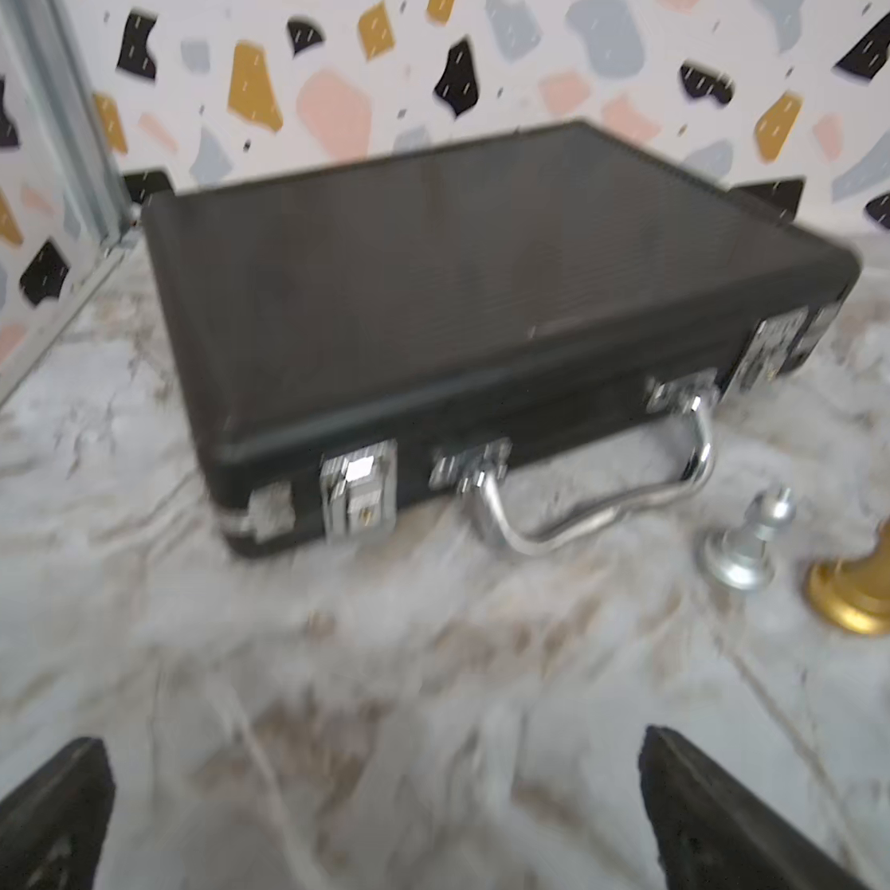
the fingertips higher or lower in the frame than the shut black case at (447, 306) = Lower.
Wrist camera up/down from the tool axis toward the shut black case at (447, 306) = Up.
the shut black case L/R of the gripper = Right.
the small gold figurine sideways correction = 17.0 cm right.
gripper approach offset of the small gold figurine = 8.2 cm.
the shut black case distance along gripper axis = 15.2 cm.
